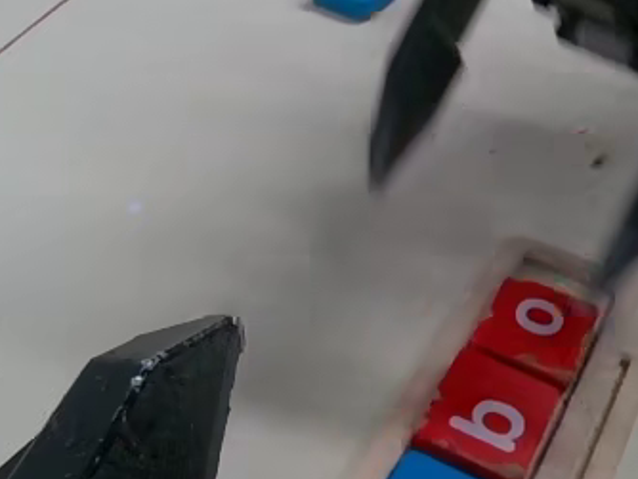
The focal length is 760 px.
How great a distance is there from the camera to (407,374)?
21.5cm

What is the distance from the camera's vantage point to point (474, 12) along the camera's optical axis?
0.747 ft

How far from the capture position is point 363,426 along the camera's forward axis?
0.204 metres

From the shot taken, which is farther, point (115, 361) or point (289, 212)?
point (289, 212)

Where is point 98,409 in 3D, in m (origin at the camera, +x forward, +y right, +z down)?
(0.073, -0.020, 0.016)

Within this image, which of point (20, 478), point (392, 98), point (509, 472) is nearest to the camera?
point (20, 478)

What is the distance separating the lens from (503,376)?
202 millimetres

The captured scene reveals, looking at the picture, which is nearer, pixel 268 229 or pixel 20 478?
pixel 20 478

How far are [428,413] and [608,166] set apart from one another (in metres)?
0.132

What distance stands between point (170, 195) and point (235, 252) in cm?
3.7

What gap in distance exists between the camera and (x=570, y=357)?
0.673ft

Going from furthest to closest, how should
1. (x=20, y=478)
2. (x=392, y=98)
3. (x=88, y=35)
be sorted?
(x=88, y=35) → (x=392, y=98) → (x=20, y=478)

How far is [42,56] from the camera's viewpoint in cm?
33.8

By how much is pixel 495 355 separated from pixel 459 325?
19 mm

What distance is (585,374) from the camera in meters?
0.205

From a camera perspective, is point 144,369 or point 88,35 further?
point 88,35

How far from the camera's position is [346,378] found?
8.49 inches

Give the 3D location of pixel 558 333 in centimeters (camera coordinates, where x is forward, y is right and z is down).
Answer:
(21.3, 7.0, 2.7)

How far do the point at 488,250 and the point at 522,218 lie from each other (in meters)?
0.021

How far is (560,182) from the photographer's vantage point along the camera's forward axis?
268 millimetres

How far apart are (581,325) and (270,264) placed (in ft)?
0.328

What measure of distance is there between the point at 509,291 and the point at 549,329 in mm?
19

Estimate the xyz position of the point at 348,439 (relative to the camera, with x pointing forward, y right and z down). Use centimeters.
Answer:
(20.1, 0.8, 5.4)
